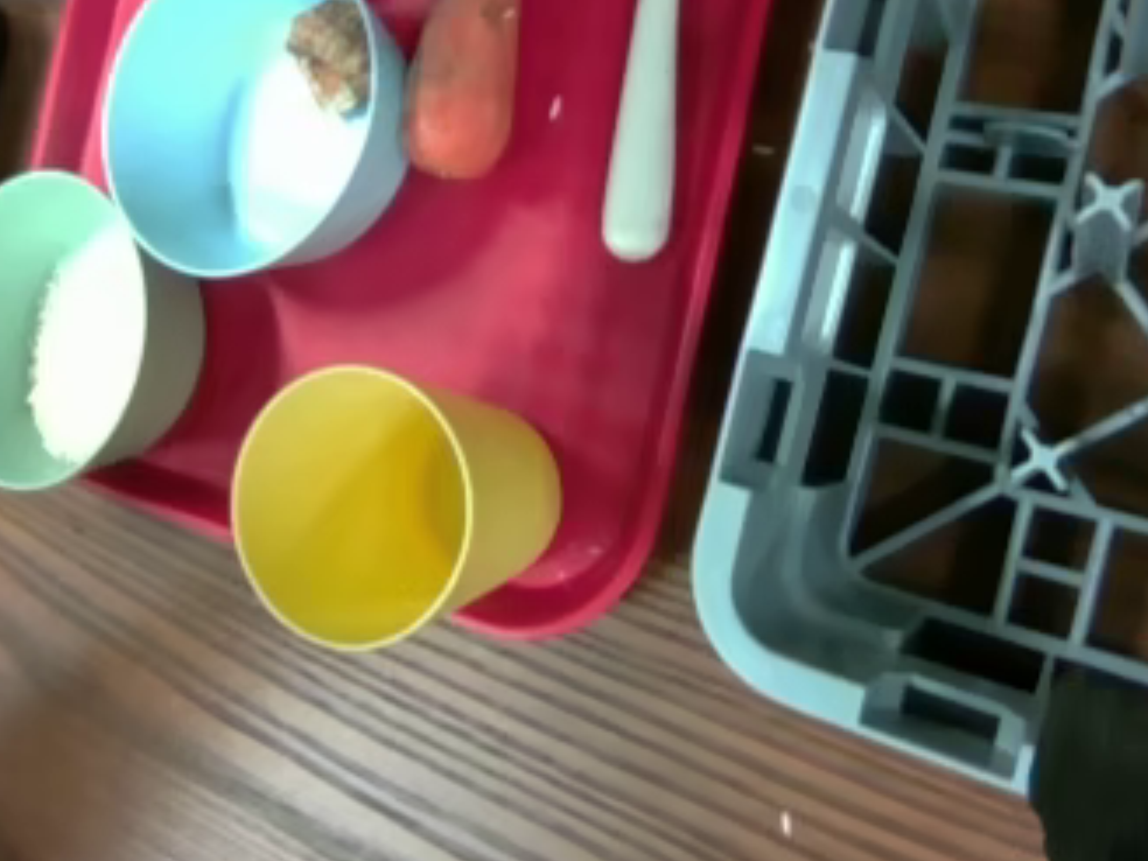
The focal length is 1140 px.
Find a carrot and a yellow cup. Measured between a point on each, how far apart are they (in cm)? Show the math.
Carrot: at (463, 61), depth ≈ 36.0 cm
Yellow cup: at (393, 474), depth ≈ 36.8 cm
Difference in the image plane ≈ 13.3 cm
Depth difference = 36.8 - 36.0 = 0.8 cm
Total distance = sqrt(difference in the image plane^2 + depth difference^2) = sqrt(13.3^2 + 0.8^2) = 13.3 cm
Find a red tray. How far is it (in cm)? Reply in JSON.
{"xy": [481, 295], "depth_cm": 38.5}
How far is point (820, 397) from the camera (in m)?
0.27
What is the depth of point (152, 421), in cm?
42.2
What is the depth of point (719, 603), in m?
0.24
